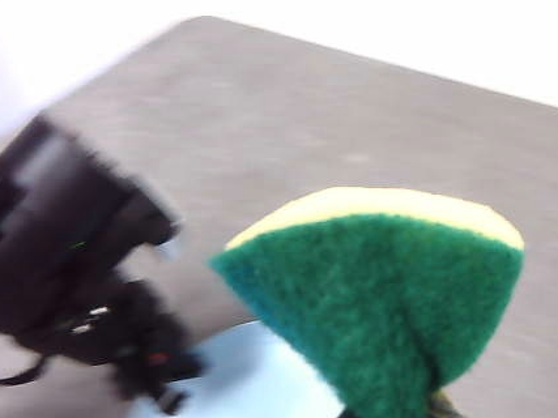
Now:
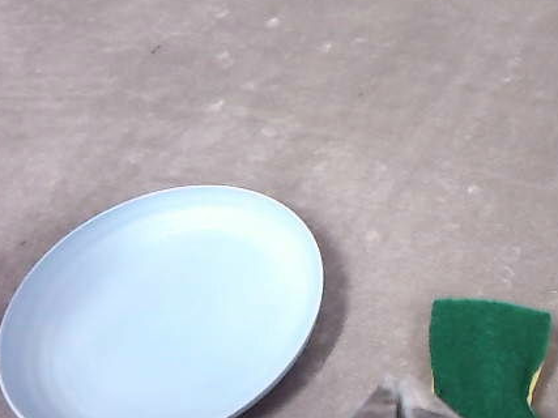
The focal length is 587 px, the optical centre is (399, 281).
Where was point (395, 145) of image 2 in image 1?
hidden
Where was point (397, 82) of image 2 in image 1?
hidden
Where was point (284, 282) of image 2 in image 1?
out of view
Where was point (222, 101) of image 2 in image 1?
hidden
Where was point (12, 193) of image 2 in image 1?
hidden
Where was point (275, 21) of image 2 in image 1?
[356, 156]
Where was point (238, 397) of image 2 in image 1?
out of view
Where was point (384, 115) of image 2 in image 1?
hidden
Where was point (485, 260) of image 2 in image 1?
out of view
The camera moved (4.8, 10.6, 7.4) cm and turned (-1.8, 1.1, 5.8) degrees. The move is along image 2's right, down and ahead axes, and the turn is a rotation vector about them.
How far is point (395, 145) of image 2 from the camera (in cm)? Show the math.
Same point in image 1: hidden, so can't triangulate
Depth by eye ≈ 47.3 cm
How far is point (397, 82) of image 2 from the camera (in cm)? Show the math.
Same point in image 1: hidden, so can't triangulate
Depth by eye ≈ 52.5 cm
